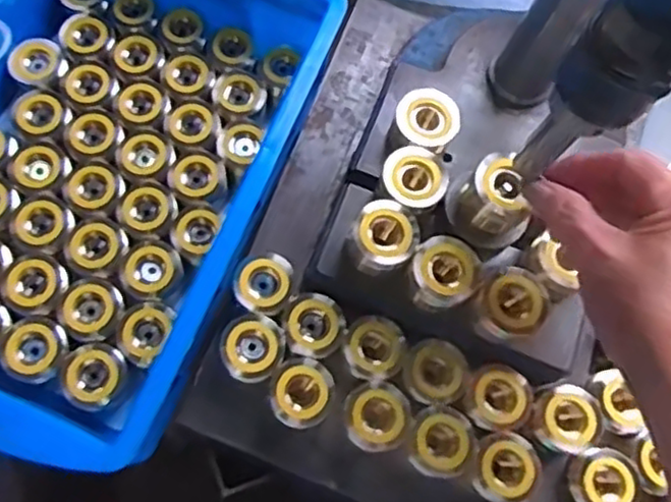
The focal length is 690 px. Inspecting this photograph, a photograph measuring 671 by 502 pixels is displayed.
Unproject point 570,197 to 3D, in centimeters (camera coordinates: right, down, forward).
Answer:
(11.8, -2.8, 35.7)

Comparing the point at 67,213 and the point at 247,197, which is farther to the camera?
the point at 67,213

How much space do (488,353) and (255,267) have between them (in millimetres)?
162

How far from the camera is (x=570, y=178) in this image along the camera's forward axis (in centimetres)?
37.1

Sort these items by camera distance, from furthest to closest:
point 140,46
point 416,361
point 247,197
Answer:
1. point 140,46
2. point 416,361
3. point 247,197

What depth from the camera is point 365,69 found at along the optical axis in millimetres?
548

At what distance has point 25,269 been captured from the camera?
453mm

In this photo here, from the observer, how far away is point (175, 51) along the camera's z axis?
1.700ft

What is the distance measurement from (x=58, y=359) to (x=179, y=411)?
0.09m

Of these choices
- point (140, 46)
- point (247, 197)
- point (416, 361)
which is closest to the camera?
point (247, 197)

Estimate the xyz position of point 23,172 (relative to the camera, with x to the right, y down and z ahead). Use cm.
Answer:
(-22.0, -5.6, 47.3)

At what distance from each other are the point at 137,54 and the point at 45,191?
12.7 cm

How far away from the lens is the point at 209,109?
0.50 metres

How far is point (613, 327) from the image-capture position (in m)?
0.33

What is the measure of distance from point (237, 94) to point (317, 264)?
155 mm

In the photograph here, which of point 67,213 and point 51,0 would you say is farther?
point 51,0

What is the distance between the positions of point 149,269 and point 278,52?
19.4 cm

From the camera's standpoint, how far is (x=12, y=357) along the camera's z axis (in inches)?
16.95

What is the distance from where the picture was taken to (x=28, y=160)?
0.47m

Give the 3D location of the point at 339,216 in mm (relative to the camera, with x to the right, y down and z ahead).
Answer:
(2, -24, 455)

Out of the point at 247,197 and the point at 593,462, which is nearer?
the point at 247,197

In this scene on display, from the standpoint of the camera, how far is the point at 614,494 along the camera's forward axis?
46.6 cm

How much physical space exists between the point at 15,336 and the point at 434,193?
27.9 cm
